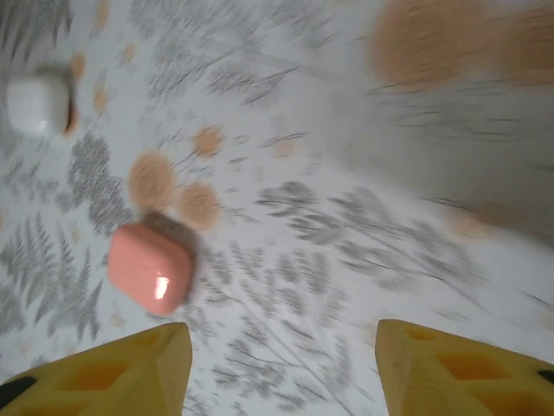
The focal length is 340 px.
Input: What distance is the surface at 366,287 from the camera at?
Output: 15.4cm
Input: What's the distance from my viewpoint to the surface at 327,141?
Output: 15.9cm
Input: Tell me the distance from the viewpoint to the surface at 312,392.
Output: 17.0cm
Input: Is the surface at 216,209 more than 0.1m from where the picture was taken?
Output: Yes
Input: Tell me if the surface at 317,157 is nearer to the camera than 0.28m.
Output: Yes
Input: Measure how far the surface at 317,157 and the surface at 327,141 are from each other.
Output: 0.9cm
